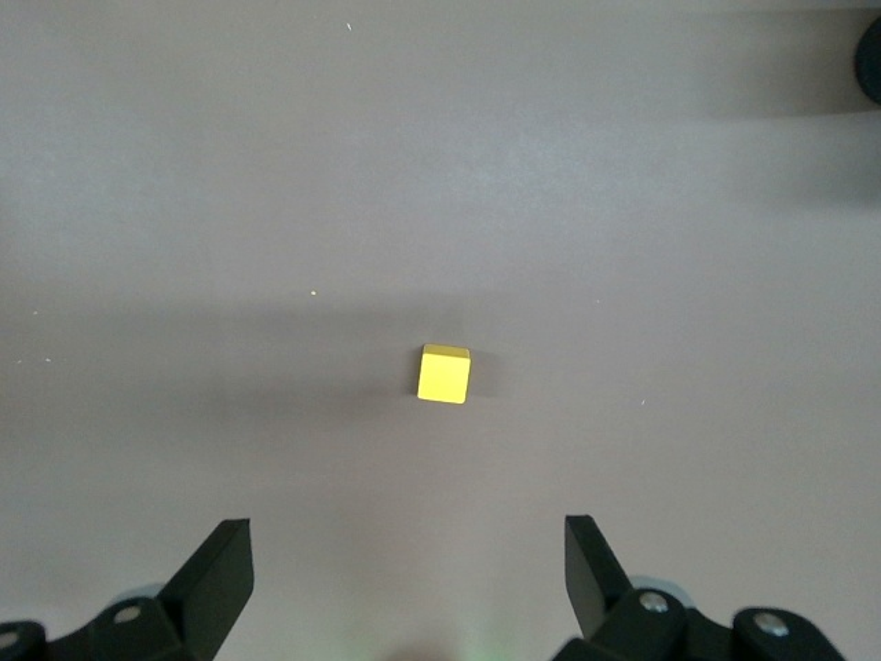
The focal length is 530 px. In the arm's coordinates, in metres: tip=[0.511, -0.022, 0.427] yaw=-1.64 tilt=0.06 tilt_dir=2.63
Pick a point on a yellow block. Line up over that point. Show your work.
Yellow block: pixel (445, 371)
Going straight down, the gripper lands at: (440, 319)
Offset right in the picture ≈ 0.005 m
Offset up in the picture ≈ -0.045 m
Picture right, in the arm's axes = (cos(yaw), sin(yaw)) = (cos(-1.64), sin(-1.64)) = (-0.069, -0.998)
Picture up, in the arm's axes = (-sin(yaw), cos(yaw)) = (0.998, -0.069)
Move = offset right × picture right + offset up × picture up = 0.005 × (-0.069, -0.998) + (-0.045) × (0.998, -0.069) = (-0.045, -0.002) m
Goal = tip + move = (0.511, -0.022) + (-0.045, -0.002) = (0.466, -0.024) m
Length of the move = √((-0.045)² + (-0.002)²) = 0.045 m
Lined up already (within 0.02 m)? 0.045 ≥ 0.02, so no
